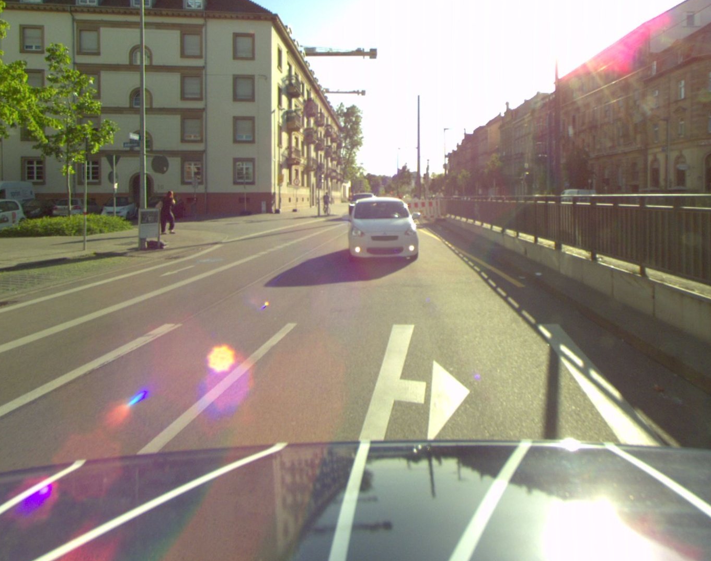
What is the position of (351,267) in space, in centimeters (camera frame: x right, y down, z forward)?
(-8, -35, 1118)

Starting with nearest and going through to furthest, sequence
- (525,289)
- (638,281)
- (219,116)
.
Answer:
1. (638,281)
2. (525,289)
3. (219,116)

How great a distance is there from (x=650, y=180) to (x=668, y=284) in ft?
167

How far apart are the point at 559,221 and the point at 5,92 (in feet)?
40.4

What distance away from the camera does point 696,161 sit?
3960 cm

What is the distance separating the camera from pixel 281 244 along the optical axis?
54.4 ft

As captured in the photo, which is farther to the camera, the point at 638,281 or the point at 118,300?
the point at 118,300

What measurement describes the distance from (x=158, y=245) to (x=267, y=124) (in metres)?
23.0

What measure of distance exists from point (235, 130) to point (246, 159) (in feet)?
7.66

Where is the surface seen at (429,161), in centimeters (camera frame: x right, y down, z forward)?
(668, -1070, 4121)

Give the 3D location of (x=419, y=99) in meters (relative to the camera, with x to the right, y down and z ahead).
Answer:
(5.37, -15.23, 38.03)

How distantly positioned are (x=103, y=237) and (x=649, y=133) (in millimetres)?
50535

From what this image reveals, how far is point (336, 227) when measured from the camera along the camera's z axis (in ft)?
77.7

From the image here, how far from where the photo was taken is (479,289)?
8.39 meters

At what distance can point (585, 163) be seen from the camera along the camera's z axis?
53393 mm

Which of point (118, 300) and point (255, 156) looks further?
point (255, 156)

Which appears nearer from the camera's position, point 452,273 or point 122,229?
point 452,273

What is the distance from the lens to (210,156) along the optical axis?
115 feet

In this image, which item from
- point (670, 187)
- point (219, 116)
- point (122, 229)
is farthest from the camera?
point (670, 187)

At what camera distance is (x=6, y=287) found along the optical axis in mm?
9906

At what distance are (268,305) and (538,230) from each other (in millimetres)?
5635

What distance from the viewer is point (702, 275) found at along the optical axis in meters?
4.50

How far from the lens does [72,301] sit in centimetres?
886
